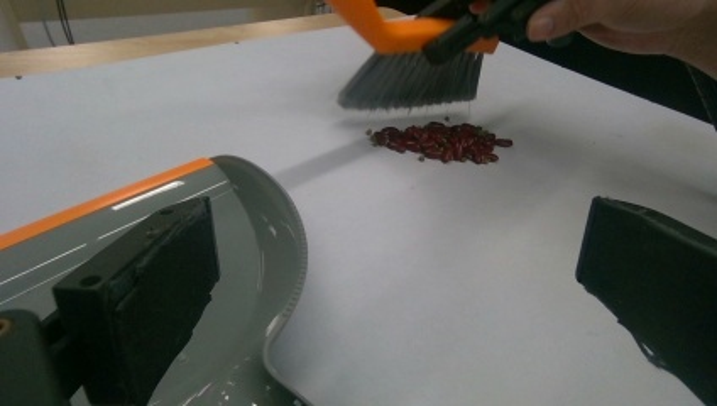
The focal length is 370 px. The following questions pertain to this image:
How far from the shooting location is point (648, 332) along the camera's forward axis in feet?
0.23

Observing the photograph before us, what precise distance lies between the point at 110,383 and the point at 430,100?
1.009 ft

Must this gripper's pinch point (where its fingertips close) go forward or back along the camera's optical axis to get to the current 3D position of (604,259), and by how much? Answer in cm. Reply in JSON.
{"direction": "back", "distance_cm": 3.3}

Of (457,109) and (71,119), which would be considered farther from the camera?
(457,109)

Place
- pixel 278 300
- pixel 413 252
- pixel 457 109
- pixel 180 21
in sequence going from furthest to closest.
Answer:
pixel 180 21 > pixel 457 109 > pixel 413 252 > pixel 278 300

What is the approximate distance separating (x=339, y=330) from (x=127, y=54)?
0.39 m

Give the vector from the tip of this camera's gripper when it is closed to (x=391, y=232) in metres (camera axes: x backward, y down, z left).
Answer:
(-0.124, 0.017, -0.011)

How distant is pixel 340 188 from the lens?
0.26 meters

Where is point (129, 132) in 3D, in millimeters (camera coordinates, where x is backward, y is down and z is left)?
(-268, -52, 168)

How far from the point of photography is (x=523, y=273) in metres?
0.23

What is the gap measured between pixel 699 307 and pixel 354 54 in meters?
0.44

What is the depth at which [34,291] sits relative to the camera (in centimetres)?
16.4

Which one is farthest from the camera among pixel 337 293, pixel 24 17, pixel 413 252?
pixel 24 17

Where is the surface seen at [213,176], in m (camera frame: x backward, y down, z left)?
(-0.241, -0.017, 0.095)

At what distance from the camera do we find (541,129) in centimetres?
38.2

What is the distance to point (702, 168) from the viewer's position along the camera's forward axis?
376 millimetres

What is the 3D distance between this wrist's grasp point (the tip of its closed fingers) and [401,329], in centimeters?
9.7

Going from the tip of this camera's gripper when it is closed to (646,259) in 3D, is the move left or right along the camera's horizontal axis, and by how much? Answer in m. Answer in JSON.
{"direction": "right", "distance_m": 0.045}

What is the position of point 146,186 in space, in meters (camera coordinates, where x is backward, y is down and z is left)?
(-0.225, -0.010, 0.131)

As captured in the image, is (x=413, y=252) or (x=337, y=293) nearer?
(x=337, y=293)

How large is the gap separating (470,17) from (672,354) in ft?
0.84

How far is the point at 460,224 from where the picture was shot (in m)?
0.25

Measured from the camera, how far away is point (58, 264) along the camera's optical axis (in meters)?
0.17

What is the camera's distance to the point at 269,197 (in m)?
0.21

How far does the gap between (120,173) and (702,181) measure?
1.638 feet

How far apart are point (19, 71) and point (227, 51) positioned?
0.18 metres

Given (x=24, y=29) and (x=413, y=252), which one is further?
(x=24, y=29)
